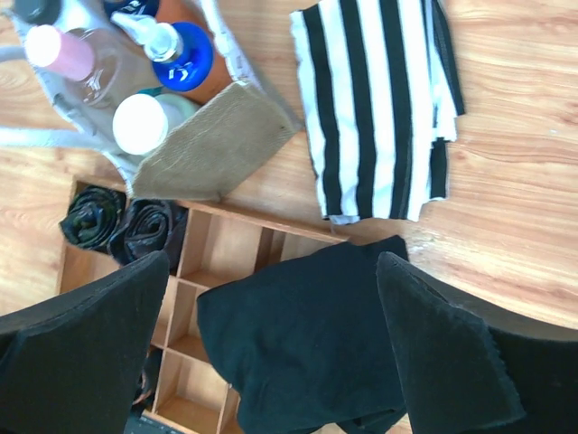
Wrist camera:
Say whether the black cloth at (298, 344) is left of the gripper.
Answer:
No.
How far is it, along the gripper's heading, from the fingertips to the black cloth at (298, 344)? Use millimeters.
Answer:
29mm.
